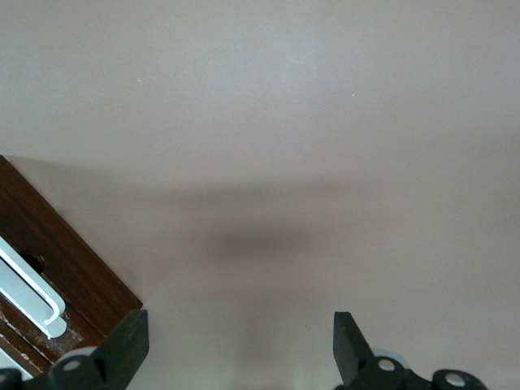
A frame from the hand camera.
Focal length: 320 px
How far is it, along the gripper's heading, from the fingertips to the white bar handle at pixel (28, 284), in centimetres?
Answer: about 23.2 cm
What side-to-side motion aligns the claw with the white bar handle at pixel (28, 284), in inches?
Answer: left 11.4 in
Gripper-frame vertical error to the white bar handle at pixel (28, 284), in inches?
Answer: down 3.8 in
